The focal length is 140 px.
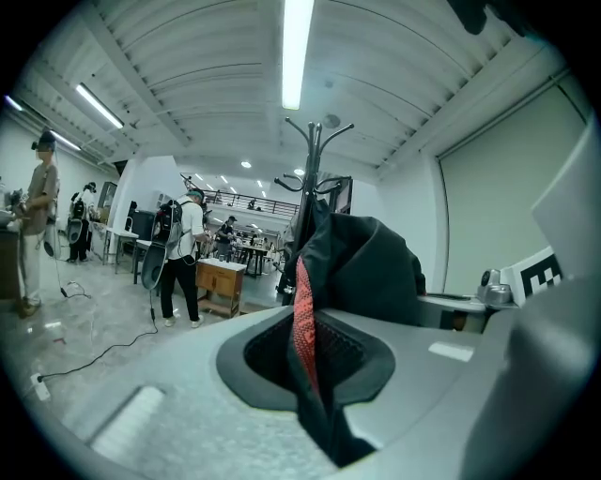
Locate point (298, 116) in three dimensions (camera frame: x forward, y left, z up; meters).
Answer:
(1.597, 0.017, 1.667)

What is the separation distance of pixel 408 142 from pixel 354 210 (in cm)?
199.9

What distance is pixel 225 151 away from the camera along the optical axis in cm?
222.6

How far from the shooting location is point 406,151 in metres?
1.58

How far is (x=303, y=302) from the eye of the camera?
0.306 ft

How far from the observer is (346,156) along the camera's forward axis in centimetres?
225.5

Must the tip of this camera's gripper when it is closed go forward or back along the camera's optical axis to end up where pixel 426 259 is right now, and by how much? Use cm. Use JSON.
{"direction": "forward", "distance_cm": 114.4}

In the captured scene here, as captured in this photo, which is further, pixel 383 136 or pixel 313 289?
pixel 383 136

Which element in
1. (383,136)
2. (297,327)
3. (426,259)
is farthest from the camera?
(383,136)

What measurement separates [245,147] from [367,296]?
2889 mm

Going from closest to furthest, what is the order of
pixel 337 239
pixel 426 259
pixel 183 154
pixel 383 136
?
pixel 337 239 → pixel 426 259 → pixel 383 136 → pixel 183 154

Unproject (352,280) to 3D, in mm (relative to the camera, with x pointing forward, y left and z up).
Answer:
(103, -41, -33)

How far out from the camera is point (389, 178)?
210.4cm

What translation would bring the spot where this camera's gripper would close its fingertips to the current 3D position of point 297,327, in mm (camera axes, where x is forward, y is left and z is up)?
(-25, 9, -6)

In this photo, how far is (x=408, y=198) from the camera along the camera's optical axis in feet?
5.34

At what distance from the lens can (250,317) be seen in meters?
0.08

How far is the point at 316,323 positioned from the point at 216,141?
3.18 metres

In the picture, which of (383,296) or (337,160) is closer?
(383,296)

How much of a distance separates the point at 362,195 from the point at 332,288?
3.38 m

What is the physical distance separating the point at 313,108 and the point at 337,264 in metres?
2.13

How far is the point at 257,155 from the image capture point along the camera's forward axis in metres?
2.28

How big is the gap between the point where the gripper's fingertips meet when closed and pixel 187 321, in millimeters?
2170

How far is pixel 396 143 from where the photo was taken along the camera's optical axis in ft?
5.46

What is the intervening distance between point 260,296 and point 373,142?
3166 millimetres

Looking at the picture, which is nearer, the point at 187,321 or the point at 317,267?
the point at 317,267

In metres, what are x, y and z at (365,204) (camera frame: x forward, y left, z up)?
(2.853, -1.430, 0.711)

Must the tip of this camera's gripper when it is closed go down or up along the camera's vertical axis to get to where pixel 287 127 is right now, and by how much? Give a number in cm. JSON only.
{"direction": "up", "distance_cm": 172.1}
